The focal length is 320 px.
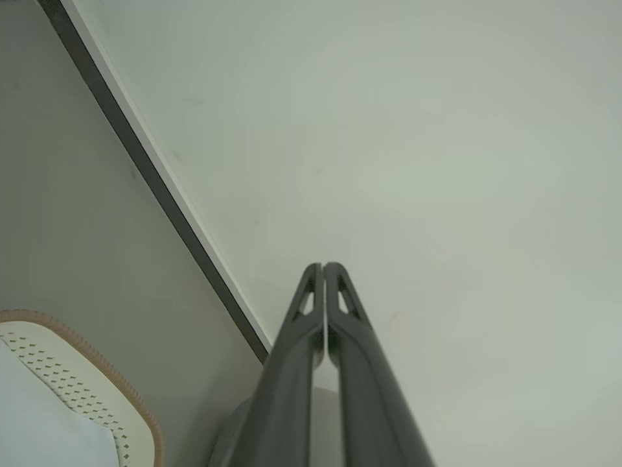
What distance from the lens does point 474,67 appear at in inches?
20.95

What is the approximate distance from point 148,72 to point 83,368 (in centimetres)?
52.3

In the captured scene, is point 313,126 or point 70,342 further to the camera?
point 313,126

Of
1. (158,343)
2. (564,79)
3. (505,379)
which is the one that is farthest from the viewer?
(505,379)

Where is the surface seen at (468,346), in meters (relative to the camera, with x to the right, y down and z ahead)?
(0.424, 0.304, 0.824)

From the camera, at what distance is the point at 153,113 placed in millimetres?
641

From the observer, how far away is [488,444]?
3.323 ft

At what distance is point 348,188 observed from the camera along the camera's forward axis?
663mm

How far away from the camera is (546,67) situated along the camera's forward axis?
51.5cm

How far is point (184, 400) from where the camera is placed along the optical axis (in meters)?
0.66

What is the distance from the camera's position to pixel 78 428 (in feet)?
1.31

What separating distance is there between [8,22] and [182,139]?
12.32 inches

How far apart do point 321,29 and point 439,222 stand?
17.00 inches

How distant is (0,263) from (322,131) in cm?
54.2

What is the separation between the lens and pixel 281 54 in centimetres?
56.2

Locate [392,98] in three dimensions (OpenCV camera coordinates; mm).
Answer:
(146, -242, 572)

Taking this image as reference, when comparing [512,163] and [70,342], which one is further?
[512,163]

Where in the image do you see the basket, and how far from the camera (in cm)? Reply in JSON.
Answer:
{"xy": [96, 395], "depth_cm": 39.1}
